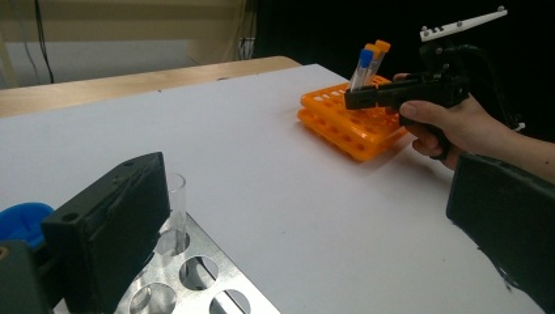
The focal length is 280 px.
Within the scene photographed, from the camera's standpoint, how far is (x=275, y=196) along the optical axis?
29.7cm

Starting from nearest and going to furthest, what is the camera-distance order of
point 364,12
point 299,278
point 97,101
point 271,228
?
point 299,278
point 271,228
point 97,101
point 364,12

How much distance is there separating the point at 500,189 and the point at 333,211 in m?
0.231

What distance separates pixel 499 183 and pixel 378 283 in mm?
200

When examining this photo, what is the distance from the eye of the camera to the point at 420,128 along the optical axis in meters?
0.358

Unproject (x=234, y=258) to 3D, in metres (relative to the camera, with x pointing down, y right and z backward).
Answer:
(0.083, -0.034, -0.231)

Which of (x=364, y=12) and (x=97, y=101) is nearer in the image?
(x=97, y=101)

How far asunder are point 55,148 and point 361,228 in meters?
0.317

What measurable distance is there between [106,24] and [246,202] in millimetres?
1460

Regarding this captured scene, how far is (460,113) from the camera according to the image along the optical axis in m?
0.323

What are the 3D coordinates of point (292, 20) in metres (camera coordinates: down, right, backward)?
(-0.686, 0.083, -1.425)

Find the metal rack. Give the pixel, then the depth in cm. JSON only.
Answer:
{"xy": [196, 278], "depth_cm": 13.7}

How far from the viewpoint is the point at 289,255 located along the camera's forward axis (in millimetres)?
245

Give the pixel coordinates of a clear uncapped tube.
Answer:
[174,208]

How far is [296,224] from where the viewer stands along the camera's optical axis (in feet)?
0.898

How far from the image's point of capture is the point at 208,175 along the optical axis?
29.9cm

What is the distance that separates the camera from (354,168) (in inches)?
14.62

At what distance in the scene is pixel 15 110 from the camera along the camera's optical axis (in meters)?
0.337

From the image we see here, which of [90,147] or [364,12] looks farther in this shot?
[364,12]
